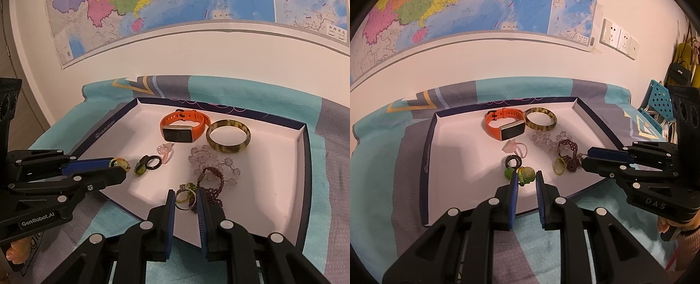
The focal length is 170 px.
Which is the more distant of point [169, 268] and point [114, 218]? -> point [114, 218]
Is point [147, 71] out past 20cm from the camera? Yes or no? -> yes
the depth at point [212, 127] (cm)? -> 23.2cm
